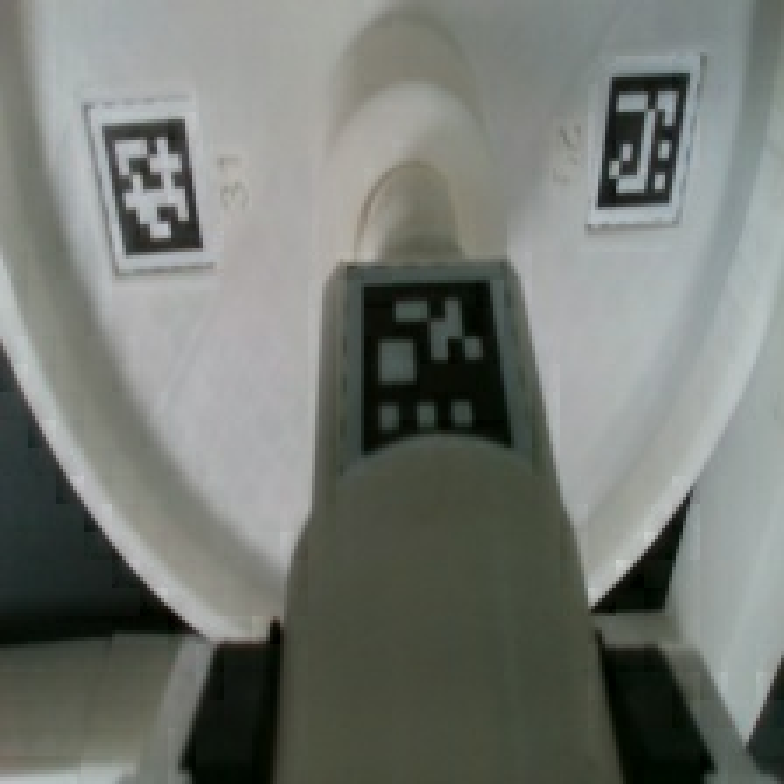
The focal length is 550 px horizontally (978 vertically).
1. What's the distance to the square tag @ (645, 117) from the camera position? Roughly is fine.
Somewhere near 15 cm.
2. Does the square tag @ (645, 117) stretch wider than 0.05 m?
nope
